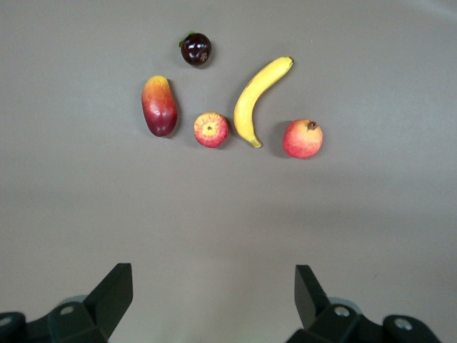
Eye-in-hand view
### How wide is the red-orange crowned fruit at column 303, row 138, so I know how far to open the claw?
72 millimetres

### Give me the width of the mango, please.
65 millimetres

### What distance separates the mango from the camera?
541 millimetres

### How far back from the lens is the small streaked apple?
537 millimetres

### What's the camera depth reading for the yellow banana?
553 millimetres

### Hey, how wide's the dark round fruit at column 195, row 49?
58 millimetres

